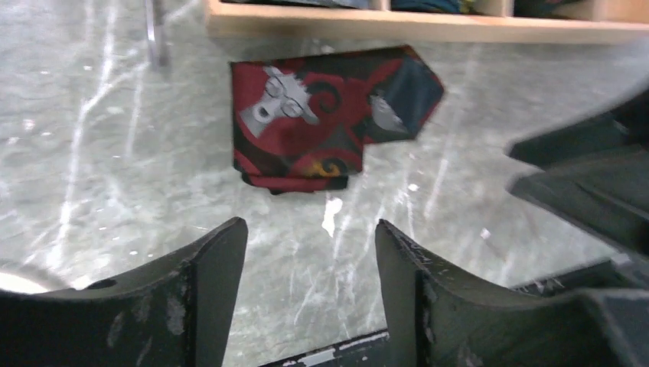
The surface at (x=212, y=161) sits 9.5 inches from the camera.
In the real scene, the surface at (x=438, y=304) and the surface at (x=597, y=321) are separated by 1.5 inches, point to point.
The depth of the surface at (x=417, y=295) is 3.3 inches.
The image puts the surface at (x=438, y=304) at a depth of 2.7 inches.
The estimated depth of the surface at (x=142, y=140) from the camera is 8.8 inches.
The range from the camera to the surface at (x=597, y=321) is 1.3 inches.
